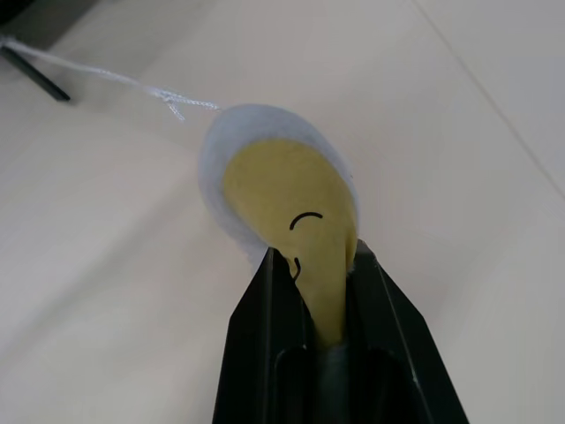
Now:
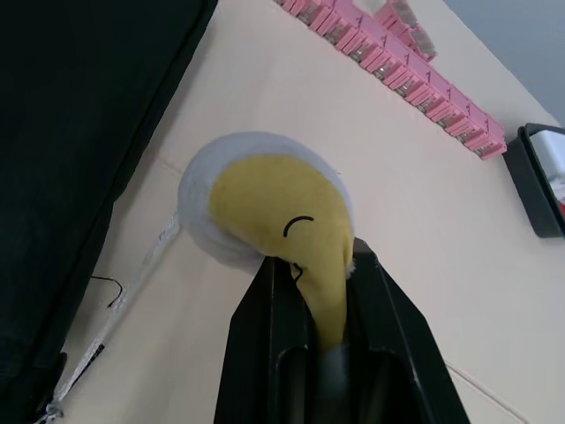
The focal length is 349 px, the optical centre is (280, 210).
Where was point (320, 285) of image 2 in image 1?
moved
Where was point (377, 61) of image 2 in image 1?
out of view
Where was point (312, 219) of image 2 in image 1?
moved
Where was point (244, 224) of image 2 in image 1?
moved
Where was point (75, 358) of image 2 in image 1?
out of view
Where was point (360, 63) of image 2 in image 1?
out of view
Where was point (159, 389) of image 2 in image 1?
out of view
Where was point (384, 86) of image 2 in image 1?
out of view
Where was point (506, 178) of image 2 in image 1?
out of view
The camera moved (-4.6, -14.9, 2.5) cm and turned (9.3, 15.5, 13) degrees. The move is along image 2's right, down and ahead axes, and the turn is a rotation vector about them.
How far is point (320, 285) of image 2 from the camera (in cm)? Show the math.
In image 1: it moved, so can't triangulate
Depth by eye ≈ 6.2 cm
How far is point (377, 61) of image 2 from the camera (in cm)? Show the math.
In image 1: out of view, so can't triangulate
Depth by eye ≈ 28.3 cm
